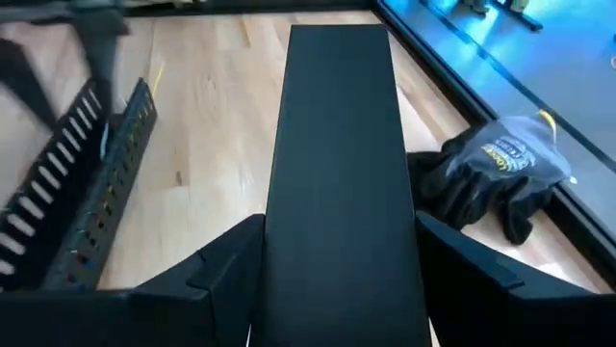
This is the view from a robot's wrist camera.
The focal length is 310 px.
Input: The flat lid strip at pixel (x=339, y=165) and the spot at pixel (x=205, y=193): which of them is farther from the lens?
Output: the spot at pixel (x=205, y=193)
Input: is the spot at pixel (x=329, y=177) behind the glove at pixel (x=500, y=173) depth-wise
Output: no
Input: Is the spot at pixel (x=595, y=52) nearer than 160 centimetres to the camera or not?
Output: no
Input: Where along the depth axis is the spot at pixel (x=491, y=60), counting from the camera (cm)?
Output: approx. 202.6 centimetres
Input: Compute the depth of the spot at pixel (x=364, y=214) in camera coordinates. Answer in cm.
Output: approx. 9.7 centimetres
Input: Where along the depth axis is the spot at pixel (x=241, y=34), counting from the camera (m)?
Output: approx. 0.461 metres
